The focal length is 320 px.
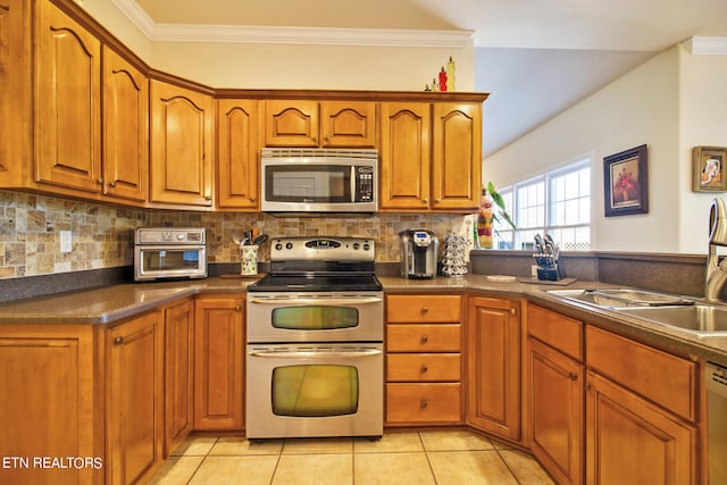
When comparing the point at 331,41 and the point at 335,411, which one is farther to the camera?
the point at 331,41

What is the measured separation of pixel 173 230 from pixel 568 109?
4921 mm

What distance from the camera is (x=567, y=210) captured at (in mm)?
4598

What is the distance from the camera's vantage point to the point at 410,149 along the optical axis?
7.28 feet

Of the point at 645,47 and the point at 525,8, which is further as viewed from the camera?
the point at 645,47

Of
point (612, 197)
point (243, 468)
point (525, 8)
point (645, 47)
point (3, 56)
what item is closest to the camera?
point (3, 56)

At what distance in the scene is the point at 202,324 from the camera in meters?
1.83

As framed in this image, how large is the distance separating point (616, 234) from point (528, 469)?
303cm

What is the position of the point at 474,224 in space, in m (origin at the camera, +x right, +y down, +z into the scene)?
(0.90, -0.15, 2.62)

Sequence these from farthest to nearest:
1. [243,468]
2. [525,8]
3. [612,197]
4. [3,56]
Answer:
[612,197], [525,8], [243,468], [3,56]

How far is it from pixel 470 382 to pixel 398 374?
1.41 feet

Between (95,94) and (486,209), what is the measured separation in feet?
8.28

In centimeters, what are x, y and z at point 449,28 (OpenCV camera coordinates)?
(64, -160, 243)

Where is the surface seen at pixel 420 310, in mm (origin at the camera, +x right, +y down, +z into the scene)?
(338, 401, 1905)

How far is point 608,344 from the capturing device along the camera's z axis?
1.17 metres

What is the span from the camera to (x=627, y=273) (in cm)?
182

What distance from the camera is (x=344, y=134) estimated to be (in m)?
2.20

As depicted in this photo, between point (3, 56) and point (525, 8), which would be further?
point (525, 8)

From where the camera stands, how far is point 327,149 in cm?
218

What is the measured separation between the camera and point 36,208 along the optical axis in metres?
1.53

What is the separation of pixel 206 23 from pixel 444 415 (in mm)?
3155

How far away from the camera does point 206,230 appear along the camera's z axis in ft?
7.47

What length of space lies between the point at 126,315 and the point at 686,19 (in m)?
3.96
